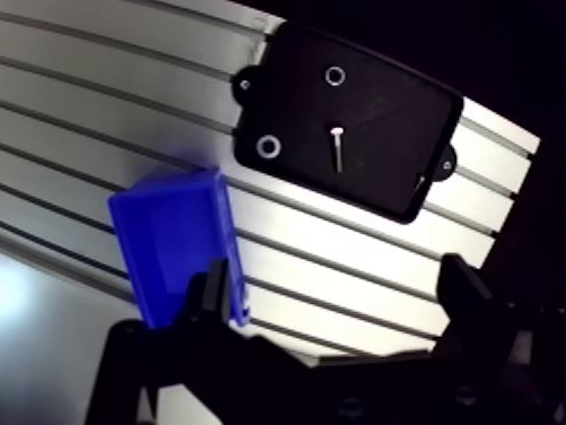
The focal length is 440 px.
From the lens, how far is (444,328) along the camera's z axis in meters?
0.504

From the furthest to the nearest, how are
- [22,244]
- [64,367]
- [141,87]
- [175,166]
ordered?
[64,367] → [22,244] → [175,166] → [141,87]

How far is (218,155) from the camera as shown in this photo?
0.436 metres

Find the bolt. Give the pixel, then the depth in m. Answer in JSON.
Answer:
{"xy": [337, 133], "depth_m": 0.412}

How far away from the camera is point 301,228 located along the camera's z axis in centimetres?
46.1

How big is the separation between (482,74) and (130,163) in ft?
4.024

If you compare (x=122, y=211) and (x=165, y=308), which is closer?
(x=122, y=211)

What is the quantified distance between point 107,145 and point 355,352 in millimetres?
377

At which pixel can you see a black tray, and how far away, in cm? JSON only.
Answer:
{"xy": [386, 126], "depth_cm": 42.1}

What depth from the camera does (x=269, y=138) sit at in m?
0.423

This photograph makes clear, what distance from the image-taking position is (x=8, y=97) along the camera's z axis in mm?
410

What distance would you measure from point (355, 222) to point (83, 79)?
33.0 centimetres

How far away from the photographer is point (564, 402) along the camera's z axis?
9.6 cm

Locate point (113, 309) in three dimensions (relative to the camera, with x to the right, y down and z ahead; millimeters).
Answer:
(-201, 116, 481)

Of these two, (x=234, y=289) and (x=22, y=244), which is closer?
(x=234, y=289)

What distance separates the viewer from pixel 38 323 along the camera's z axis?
19.37 inches

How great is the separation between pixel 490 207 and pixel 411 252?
106 mm

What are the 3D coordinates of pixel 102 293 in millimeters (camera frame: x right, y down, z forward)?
(-213, 96, 476)

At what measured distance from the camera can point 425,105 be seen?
41.3 centimetres
